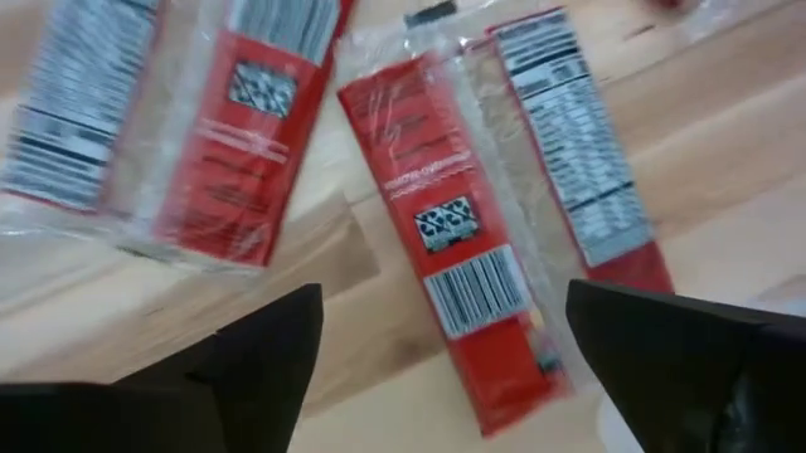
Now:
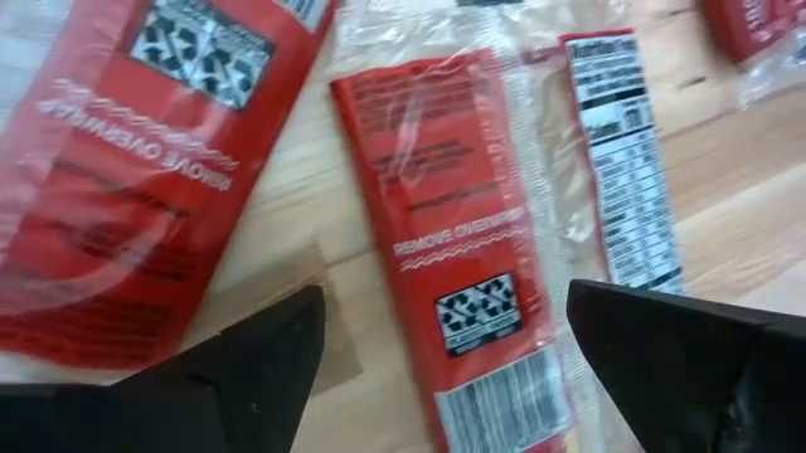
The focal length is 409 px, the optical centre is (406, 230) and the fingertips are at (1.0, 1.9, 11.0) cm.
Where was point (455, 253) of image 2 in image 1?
[423, 185]
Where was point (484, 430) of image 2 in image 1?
[460, 302]
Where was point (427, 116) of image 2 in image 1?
[395, 101]
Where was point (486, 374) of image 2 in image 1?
[457, 264]
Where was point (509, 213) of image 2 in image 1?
[459, 155]
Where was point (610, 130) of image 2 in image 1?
[539, 85]
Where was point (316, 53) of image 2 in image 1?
[327, 77]
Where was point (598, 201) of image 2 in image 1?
[536, 139]
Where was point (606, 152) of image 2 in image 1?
[537, 102]
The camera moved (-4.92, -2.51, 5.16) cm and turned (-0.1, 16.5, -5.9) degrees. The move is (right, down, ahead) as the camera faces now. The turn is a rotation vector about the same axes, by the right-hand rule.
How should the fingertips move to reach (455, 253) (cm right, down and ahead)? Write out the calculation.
Match in image 1: (423, 185)
Lens distortion: small
With the camera's turn undone = (423, 185) rotated by (0.1, -16.5, 5.9) degrees = (308, 179)
Parallax in x = 308 - 455 = -147 px
Pixels from centre = 308 - 406 = -98 px
Depth = (focal length * move right - pixels from centre * move ahead) / parallax = (409 * (-4.92) - (-98) * 5.16) / (-147) = (-2012.28 - (-505.68)) / (-147) = -1506.6 / (-147) = 10.2 cm
Right of the camera = (x - centre x) * depth / focal length = (455 - 406) * 10.2 / 409 = 1.2 cm
Down from the camera = (y - centre y) * depth / focal length = (253 - 230) * 10.2 / 409 = 0.6 cm
From the fingertips = (right, down, depth) - fingertips = (1.2, 0.6, 10.2) - (1.0, 1.9, 11.0) = (0.2, -1.3, -0.8) cm
Between the fingers? maybe
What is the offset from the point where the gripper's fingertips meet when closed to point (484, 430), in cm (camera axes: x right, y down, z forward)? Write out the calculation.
Match in image 1: (460, 302)
Lens distortion: small
With the camera's turn undone = (460, 302) rotated by (0.1, -16.5, 5.9) degrees = (334, 301)
Parallax in x = 334 - 484 = -150 px
Pixels from centre = 334 - 406 = -72 px
Depth = (focal length * move right - pixels from centre * move ahead) / parallax = (409 * (-4.92) - (-72) * 5.16) / (-150) = (-2012.28 - (-371.52)) / (-150) = -1640.76 / (-150) = 10.9 cm
Right of the camera = (x - centre x) * depth / focal length = (484 - 406) * 10.9 / 409 = 2.1 cm
Down from the camera = (y - centre y) * depth / focal length = (430 - 230) * 10.9 / 409 = 5.3 cm
From the fingertips = (right, down, depth) - fingertips = (2.1, 5.3, 10.9) - (1.0, 1.9, 11.0) = (1.1, 3.4, -0.1) cm
Between the fingers? no
